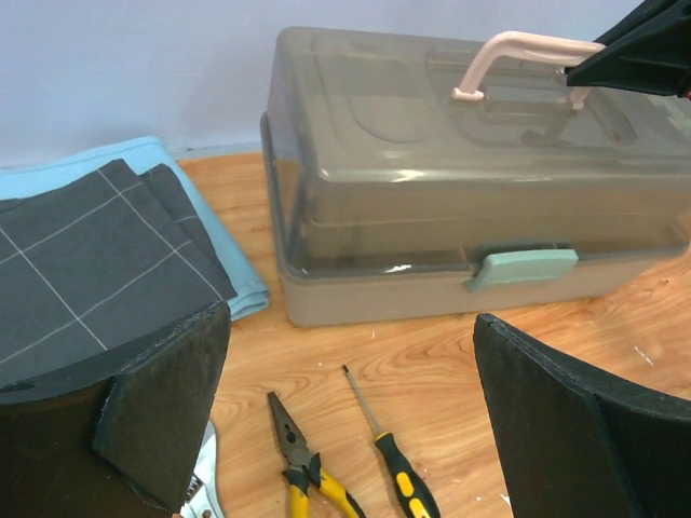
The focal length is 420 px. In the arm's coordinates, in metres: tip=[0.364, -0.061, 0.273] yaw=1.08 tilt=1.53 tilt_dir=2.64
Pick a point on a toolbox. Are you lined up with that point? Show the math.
Toolbox: pixel (447, 180)
Going straight down, the gripper lands at: (305, 468)
Offset right in the picture ≈ 0.073 m
Offset up in the picture ≈ 0.149 m
Picture right, in the arm's axes = (cos(yaw), sin(yaw)) = (cos(1.08), sin(1.08)) = (0.471, 0.882)
Picture up, in the arm's axes = (-sin(yaw), cos(yaw)) = (-0.882, 0.471)
Move = offset right · picture right + offset up · picture up = 0.073 · (0.471, 0.882) + 0.149 · (-0.882, 0.471) = (-0.097, 0.135) m
Goal = tip + move = (0.364, -0.061) + (-0.097, 0.135) = (0.267, 0.074) m
Length of the move = √((-0.097)² + 0.135²) = 0.166 m
Lined up (within 0.02 m)? 0.166 ≥ 0.02, so no
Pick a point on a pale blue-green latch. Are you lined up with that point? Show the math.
Pale blue-green latch: pixel (504, 269)
Going straight down, the gripper lands at: (305, 468)
Offset right in the picture ≈ 0.148 m
Offset up in the picture ≈ 0.139 m
Picture right, in the arm's axes = (cos(yaw), sin(yaw)) = (cos(1.08), sin(1.08)) = (0.471, 0.882)
Picture up, in the arm's axes = (-sin(yaw), cos(yaw)) = (-0.882, 0.471)
Move = offset right · picture right + offset up · picture up = 0.148 · (0.471, 0.882) + 0.139 · (-0.882, 0.471) = (-0.053, 0.196) m
Goal = tip + move = (0.364, -0.061) + (-0.053, 0.196) = (0.311, 0.135) m
Length of the move = √((-0.053)² + 0.196²) = 0.203 m
Lined up (within 0.02 m)? 0.203 ≥ 0.02, so no
